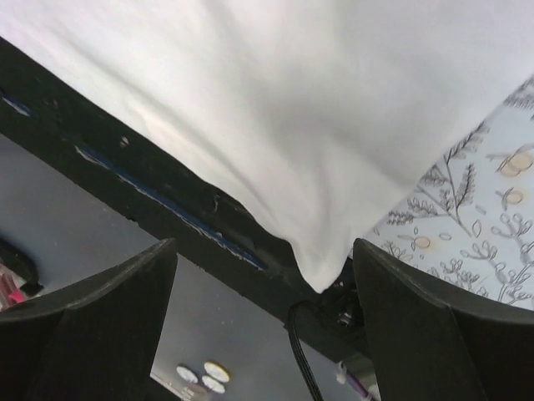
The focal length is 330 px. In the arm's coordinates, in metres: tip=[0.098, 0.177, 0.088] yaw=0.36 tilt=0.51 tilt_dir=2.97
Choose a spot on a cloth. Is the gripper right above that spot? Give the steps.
Cloth: pixel (314, 109)
Going straight down, the gripper lands at: (318, 170)
Offset right in the image ≈ -0.006 m
Offset up in the image ≈ 0.039 m
Image right, in the arm's axes = (cos(yaw), sin(yaw)) = (cos(0.36), sin(0.36)) = (0.936, 0.352)
Image up, in the arm's axes = (-sin(yaw), cos(yaw)) = (-0.352, 0.936)
Move = offset right × image right + offset up × image up = -0.006 × (0.936, 0.352) + 0.039 × (-0.352, 0.936) = (-0.019, 0.034) m
Target = tip + move = (0.098, 0.177) + (-0.019, 0.034) = (0.079, 0.211) m
Distance to move = √((-0.019)² + 0.034²) = 0.039 m
Lined up (within 0.02 m)? 0.039 ≥ 0.02, so no
